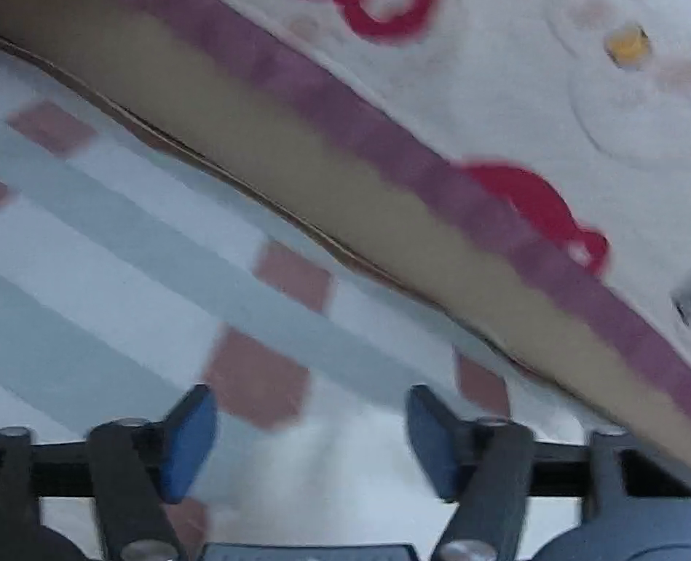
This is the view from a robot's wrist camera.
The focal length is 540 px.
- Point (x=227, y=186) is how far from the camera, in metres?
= 0.477
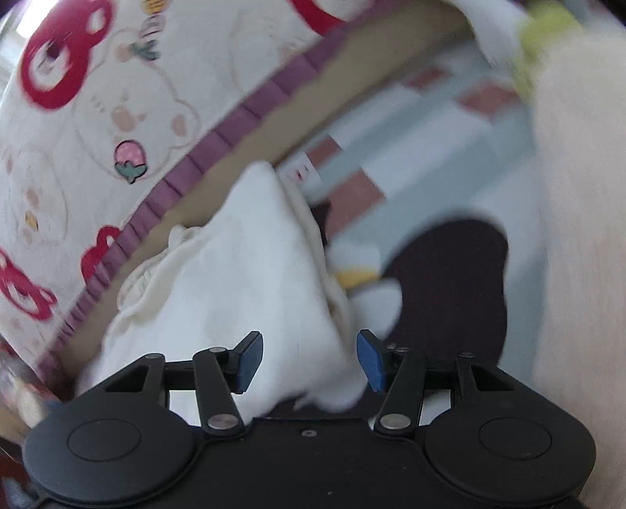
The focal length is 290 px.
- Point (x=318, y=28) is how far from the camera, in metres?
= 0.306
